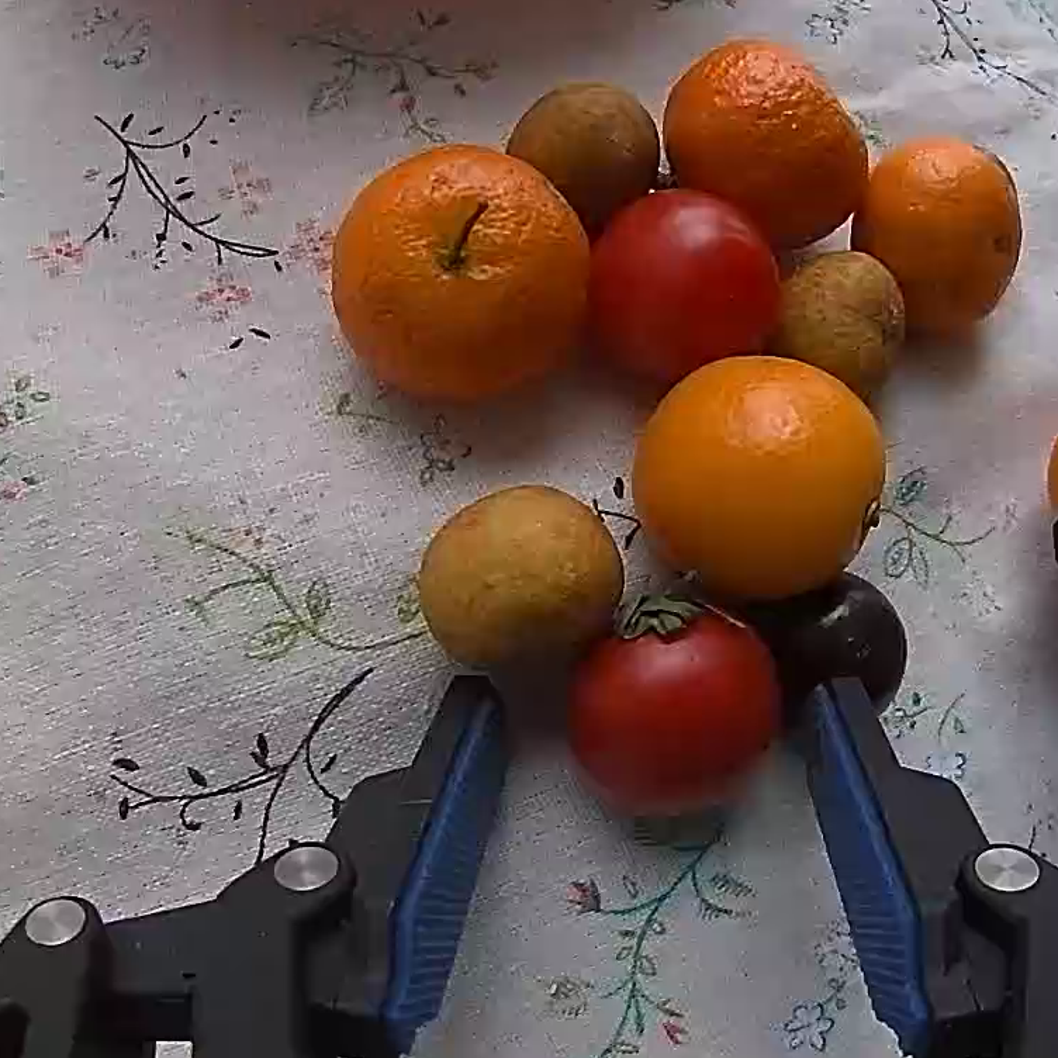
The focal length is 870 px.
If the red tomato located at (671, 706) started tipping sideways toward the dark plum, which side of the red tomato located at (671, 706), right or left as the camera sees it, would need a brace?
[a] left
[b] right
[b] right
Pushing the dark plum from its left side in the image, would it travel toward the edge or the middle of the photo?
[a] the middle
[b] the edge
[b] the edge
